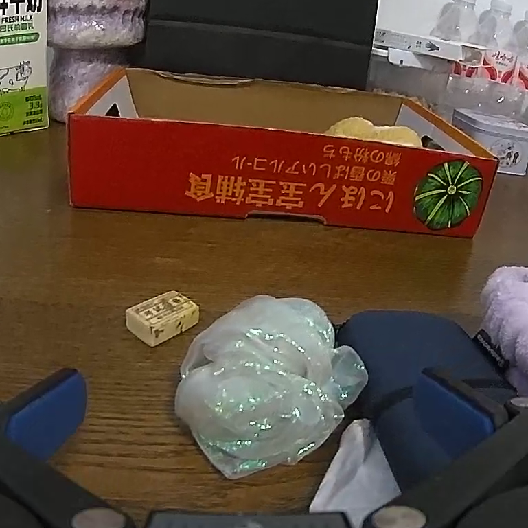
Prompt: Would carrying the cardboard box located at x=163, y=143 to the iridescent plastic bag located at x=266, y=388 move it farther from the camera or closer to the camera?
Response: Closer.

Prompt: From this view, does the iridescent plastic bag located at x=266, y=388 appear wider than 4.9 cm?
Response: Yes.

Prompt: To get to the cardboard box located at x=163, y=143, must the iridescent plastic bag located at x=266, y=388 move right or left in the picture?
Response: Left.

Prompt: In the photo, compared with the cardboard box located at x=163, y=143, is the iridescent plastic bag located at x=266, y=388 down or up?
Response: Down.

